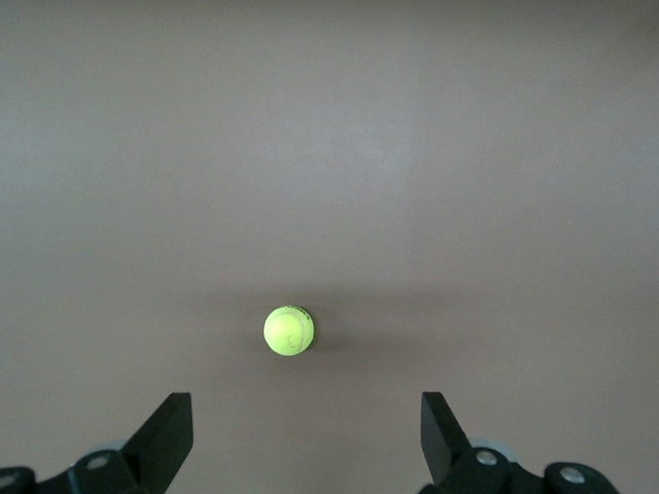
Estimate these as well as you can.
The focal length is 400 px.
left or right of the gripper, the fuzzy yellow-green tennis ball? left
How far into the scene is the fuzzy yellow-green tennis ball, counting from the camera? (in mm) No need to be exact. 505
